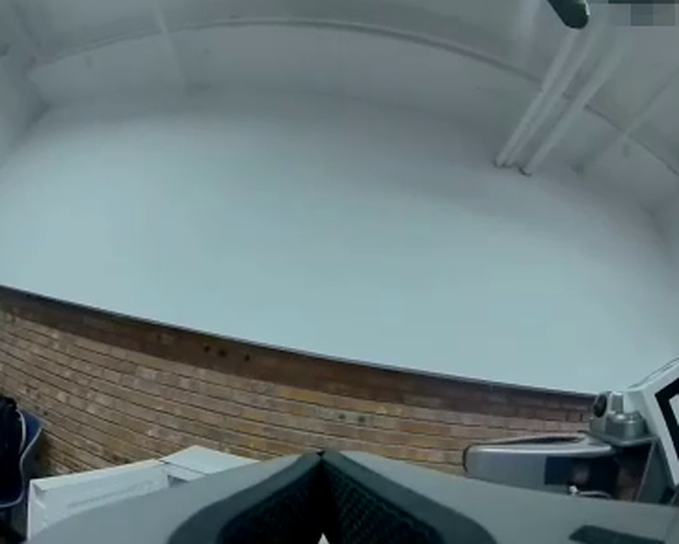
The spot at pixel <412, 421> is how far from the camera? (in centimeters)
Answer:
I'd estimate 110.9 centimeters.
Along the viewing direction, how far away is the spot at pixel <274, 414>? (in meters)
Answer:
Close to 1.049 meters.
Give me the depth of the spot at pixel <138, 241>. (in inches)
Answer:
Looks like 46.7 inches.
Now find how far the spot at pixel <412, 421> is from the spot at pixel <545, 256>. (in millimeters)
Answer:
About 1218 millimeters, straight-line.
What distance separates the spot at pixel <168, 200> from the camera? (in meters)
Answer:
It's roughly 1.314 meters from the lens.
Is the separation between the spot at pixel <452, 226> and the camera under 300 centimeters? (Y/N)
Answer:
Y.
